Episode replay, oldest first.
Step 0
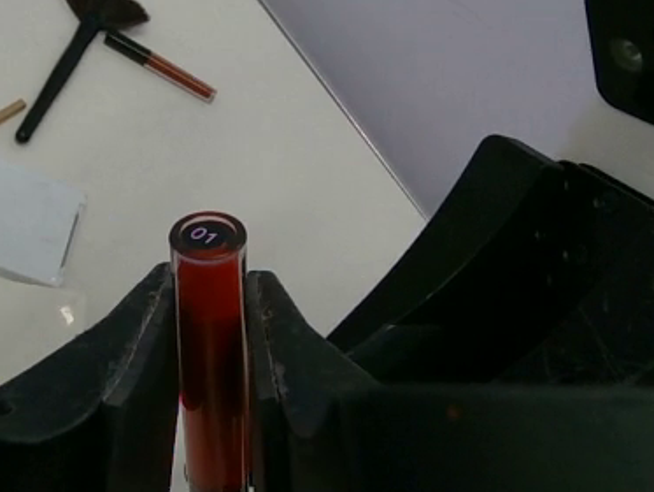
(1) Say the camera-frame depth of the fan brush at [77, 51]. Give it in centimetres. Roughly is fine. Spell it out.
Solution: Fifty centimetres.
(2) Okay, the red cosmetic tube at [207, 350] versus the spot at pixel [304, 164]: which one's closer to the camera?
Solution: The red cosmetic tube at [207, 350].
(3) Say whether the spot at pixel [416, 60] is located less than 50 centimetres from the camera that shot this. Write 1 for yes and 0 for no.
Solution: 0
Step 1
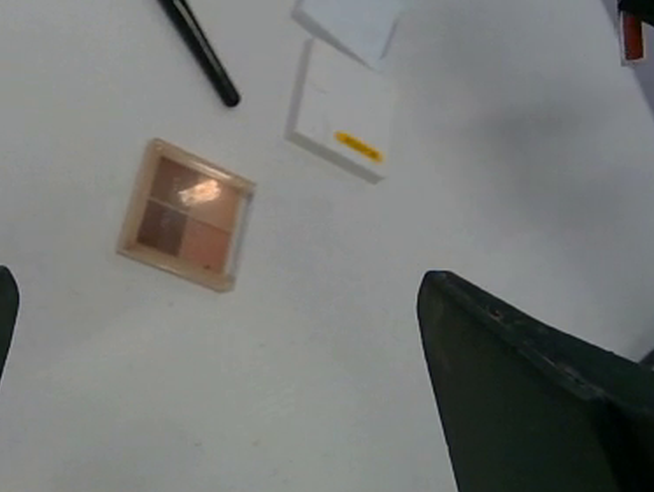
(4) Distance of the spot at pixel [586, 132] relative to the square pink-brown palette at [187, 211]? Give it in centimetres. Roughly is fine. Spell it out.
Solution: Forty-two centimetres.
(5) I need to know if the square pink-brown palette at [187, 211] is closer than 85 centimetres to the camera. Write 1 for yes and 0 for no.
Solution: 1
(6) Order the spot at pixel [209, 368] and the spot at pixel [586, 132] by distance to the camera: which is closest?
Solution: The spot at pixel [209, 368].
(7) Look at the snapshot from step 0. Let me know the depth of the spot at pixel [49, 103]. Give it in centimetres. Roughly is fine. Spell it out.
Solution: Forty-seven centimetres.
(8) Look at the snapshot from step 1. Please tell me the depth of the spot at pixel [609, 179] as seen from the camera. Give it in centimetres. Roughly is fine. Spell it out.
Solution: Sixty-five centimetres.
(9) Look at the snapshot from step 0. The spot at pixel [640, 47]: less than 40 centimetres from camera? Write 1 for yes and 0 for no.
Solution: 1
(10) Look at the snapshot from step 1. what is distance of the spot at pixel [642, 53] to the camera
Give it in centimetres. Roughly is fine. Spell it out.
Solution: Thirty-seven centimetres.
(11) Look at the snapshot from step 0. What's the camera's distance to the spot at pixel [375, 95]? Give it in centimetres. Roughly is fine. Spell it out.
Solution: Seventy-four centimetres.
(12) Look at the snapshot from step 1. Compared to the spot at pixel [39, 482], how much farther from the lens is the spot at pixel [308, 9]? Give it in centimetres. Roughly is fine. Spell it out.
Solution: Sixteen centimetres.
